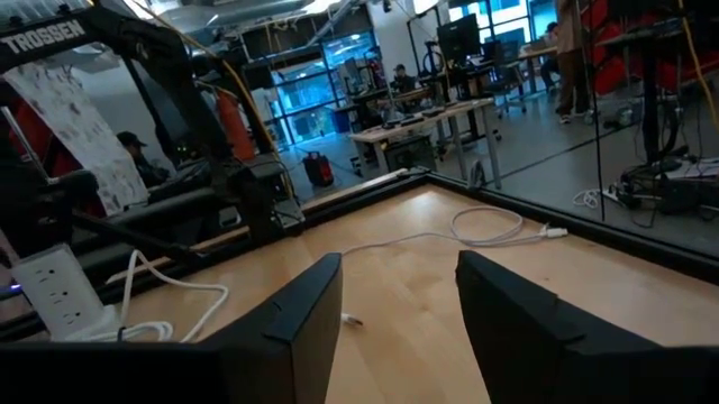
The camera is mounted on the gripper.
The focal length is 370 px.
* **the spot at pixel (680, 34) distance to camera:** 172 centimeters
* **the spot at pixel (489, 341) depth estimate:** 8 centimeters
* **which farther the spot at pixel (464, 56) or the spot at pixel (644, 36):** The spot at pixel (464, 56)
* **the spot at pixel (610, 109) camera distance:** 370 centimeters
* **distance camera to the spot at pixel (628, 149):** 294 centimeters
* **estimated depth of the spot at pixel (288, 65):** 491 centimeters
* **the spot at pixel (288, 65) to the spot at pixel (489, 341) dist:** 529 centimeters
